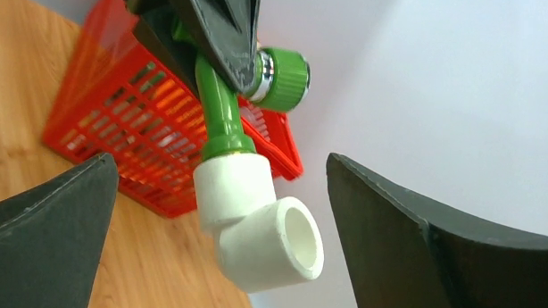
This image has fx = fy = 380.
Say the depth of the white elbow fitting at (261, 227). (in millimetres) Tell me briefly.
The camera is 148 millimetres from the white elbow fitting at (261, 227).

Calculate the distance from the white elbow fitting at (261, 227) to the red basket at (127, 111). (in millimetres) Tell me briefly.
~345 millimetres

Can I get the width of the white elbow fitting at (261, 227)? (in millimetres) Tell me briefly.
roughly 45 millimetres

